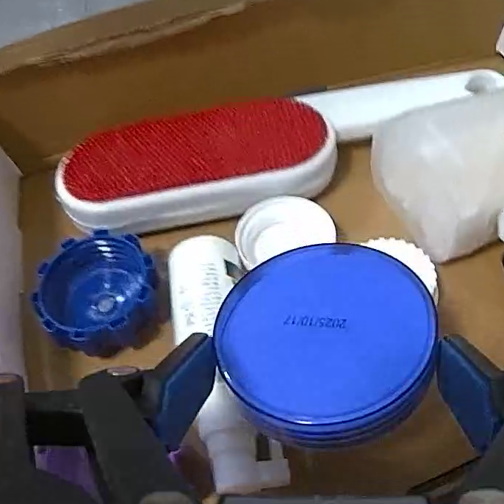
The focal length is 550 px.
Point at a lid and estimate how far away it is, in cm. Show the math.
Pixel: (325, 338)
Opposite edges: (221, 368), (435, 313)
Size in the image = √((435 - 221)² + (368 - 313)²) = 221 px
Physical size ≈ 5.8 cm
Distance from the camera = focal length × physical size / size in the image = 550 × 5.8 / 221 = 14.4 cm
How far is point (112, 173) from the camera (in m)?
0.230
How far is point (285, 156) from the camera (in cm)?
23.9
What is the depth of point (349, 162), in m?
0.272
